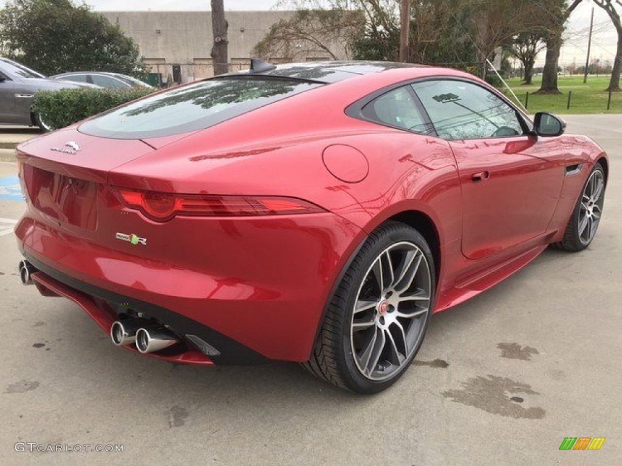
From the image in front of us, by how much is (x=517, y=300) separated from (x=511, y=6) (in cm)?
2675

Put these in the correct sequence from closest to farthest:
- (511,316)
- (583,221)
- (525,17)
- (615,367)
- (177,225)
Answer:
(177,225) < (615,367) < (511,316) < (583,221) < (525,17)

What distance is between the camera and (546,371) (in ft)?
9.29

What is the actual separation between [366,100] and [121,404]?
1.85 m

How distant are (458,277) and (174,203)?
5.82ft

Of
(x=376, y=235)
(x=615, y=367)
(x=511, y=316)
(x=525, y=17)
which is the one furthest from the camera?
(x=525, y=17)

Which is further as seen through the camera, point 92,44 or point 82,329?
point 92,44

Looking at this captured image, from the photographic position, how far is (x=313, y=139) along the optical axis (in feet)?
7.72

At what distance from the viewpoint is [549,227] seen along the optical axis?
13.2ft

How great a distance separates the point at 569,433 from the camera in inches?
92.0

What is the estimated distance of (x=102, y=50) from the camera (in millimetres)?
29859

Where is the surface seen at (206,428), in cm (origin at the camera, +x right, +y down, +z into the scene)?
(-44, 83, 234)

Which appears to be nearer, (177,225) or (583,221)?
(177,225)

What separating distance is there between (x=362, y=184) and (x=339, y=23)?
26.7m

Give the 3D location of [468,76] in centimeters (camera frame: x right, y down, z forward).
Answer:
(99, -99, 347)

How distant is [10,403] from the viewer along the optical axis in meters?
2.49

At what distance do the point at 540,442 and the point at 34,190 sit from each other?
2.52m

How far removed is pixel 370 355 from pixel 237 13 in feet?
163

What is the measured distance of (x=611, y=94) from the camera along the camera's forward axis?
3122cm

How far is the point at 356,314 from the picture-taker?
8.17 ft

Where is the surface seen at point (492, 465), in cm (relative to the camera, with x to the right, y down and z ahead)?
(71, 90, 214)

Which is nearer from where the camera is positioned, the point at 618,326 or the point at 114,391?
the point at 114,391

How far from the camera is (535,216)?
3.71 meters
